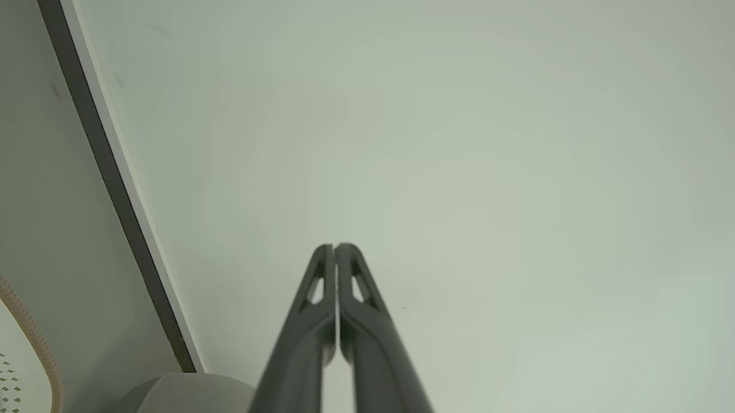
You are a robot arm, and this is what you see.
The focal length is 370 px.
quick q: pixel x=132, y=332 farther from cam than pixel x=45, y=129? True or false?

true

How far does the camera sit from pixel x=244, y=63?

23.6 in

how far away is pixel x=31, y=240 from the camera in this shot

19.6 in

Which sits further from the lens, pixel x=692, y=360 or pixel x=109, y=405?

pixel x=692, y=360

